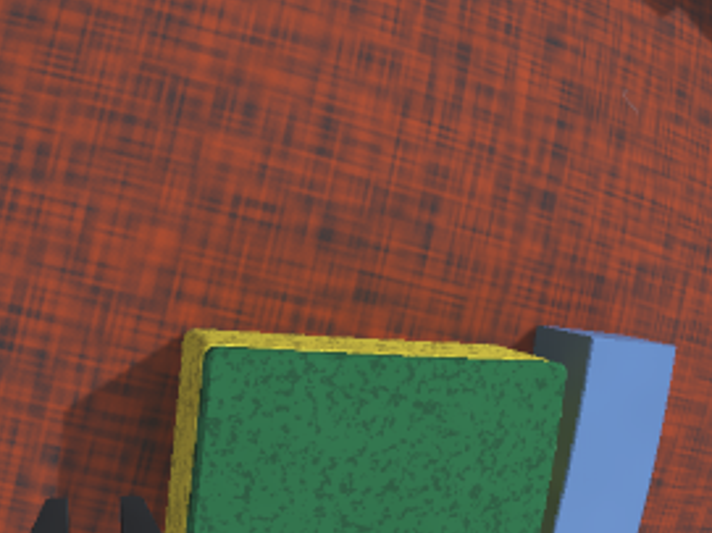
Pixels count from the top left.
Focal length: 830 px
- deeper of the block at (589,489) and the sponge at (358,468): the block
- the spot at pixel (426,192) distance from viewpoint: 23 cm
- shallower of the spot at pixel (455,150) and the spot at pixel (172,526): the spot at pixel (172,526)
